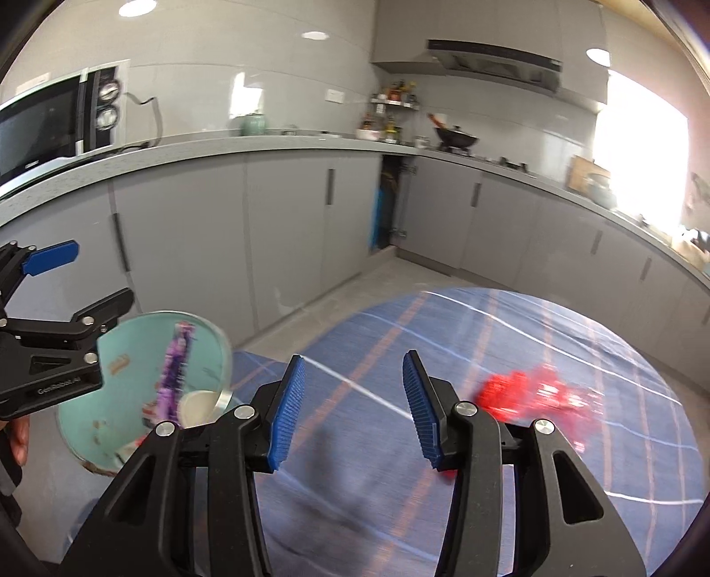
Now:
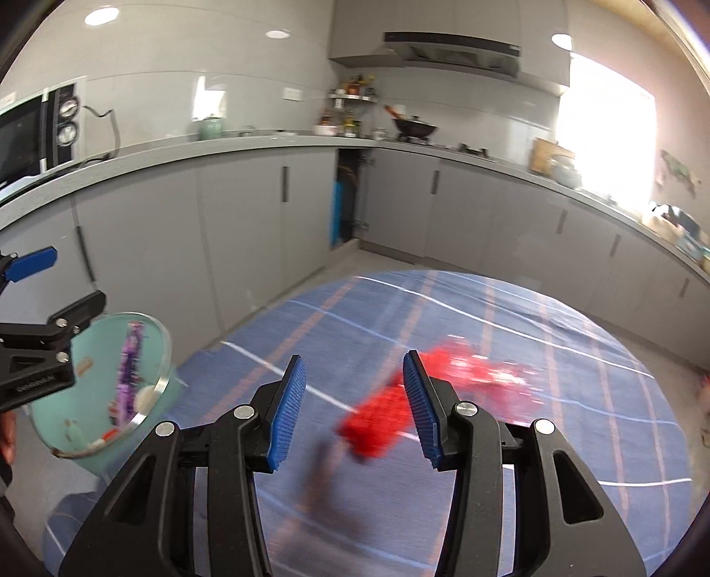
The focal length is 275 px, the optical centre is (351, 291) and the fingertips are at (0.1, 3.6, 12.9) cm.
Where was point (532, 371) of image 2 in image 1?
[595, 395]
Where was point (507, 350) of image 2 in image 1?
[565, 373]
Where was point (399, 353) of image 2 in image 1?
[476, 374]
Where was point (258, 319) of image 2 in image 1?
[332, 332]
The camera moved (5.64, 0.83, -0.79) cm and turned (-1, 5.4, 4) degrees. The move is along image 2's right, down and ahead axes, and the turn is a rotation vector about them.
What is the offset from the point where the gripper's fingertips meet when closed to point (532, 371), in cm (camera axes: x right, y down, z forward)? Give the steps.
Match in image 1: (595, 395)
Lens distortion: too large to triangulate
Estimated depth ≈ 24.1 cm
Right of the camera ≈ 19.7 cm
Down from the camera ≈ 8.7 cm
From the fingertips = (right, down, depth) - fingertips = (19.7, 8.7, 24.1) - (0.1, 3.6, 12.9) = (19.6, 5.1, 11.2) cm
Between the fingers? no
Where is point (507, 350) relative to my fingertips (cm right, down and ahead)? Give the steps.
Match in image 1: (565, 373)
Lens distortion: too large to triangulate
Estimated depth ≈ 26.8 cm
Right of the camera ≈ 17.6 cm
Down from the camera ≈ 6.7 cm
From the fingertips = (right, down, depth) - fingertips = (17.6, 6.7, 26.8) - (0.1, 3.6, 12.9) = (17.5, 3.1, 13.9) cm
Between the fingers? no
